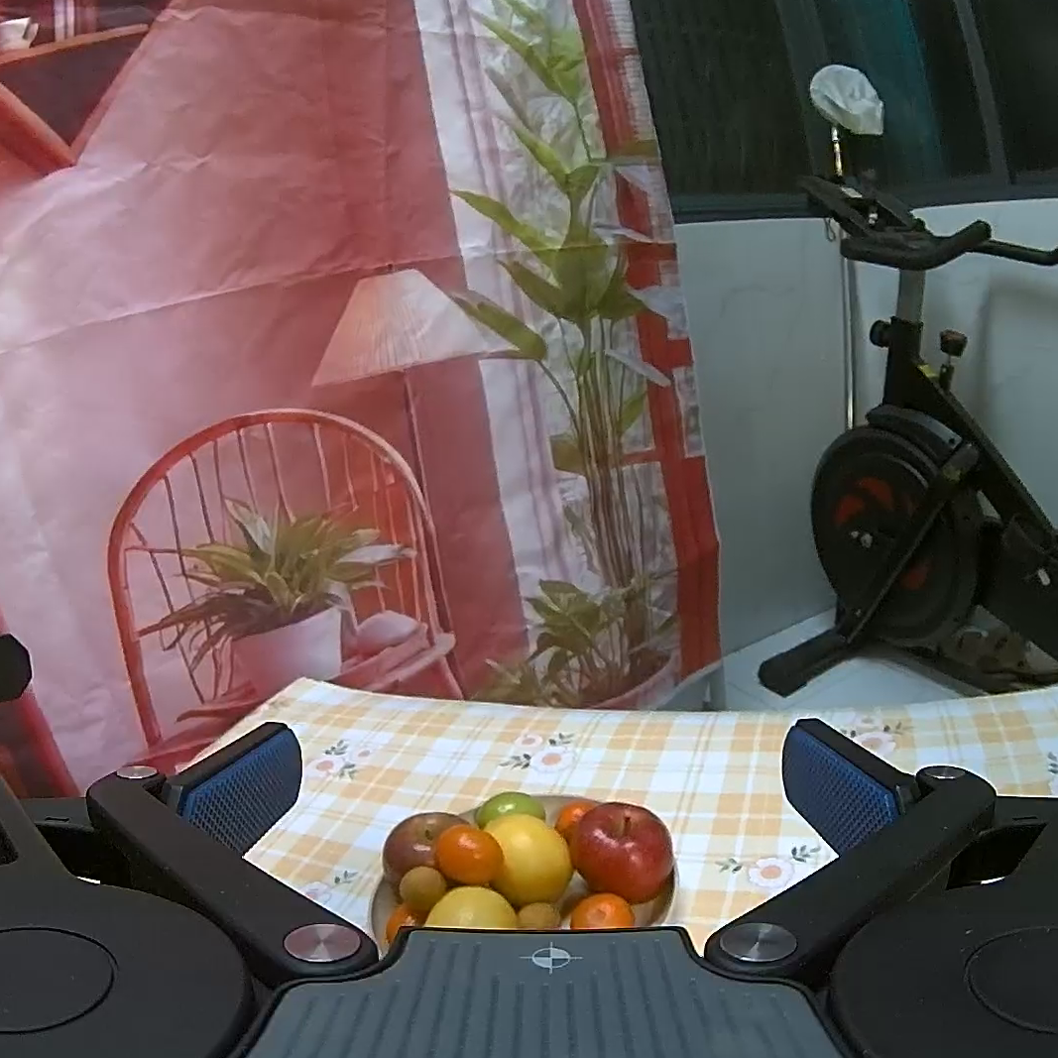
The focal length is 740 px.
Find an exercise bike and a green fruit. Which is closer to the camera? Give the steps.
Exercise bike: pixel (1023, 495), depth ≈ 107.0 cm
Green fruit: pixel (510, 809), depth ≈ 48.1 cm
Comparison: 48.1 < 107.0
Closer: green fruit
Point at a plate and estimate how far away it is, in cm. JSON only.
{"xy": [668, 896], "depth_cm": 40.5}
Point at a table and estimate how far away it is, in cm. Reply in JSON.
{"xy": [1023, 753], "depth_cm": 46.7}
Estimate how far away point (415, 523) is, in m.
0.92
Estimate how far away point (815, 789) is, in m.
0.11
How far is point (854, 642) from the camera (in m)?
1.54
